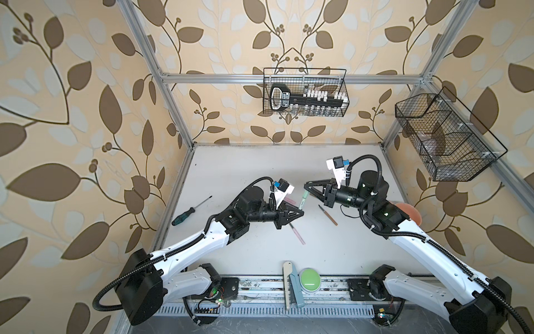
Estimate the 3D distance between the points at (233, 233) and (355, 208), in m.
0.351
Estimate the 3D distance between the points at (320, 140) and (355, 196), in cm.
68.7
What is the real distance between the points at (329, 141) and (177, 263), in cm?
102.9
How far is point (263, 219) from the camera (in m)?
0.633
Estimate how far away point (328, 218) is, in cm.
93.5
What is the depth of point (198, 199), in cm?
99.7
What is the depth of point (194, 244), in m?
0.487
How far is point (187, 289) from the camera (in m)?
0.551
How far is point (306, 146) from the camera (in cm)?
122.2
